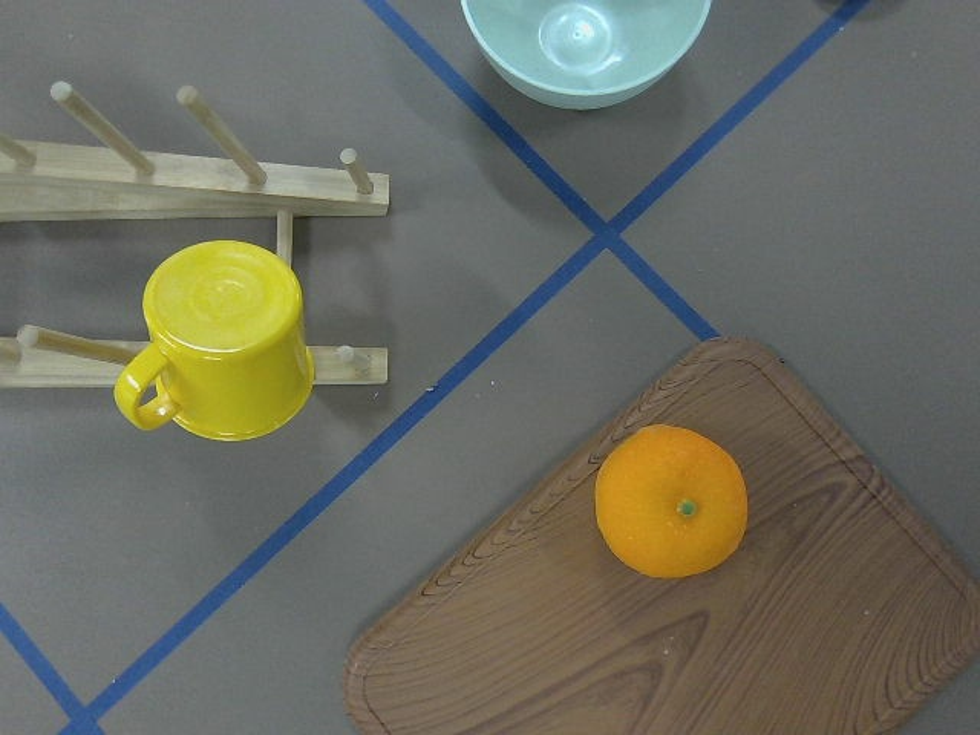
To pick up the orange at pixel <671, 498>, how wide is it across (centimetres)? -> 7.1 centimetres
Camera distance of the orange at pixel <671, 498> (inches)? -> 13.0 inches
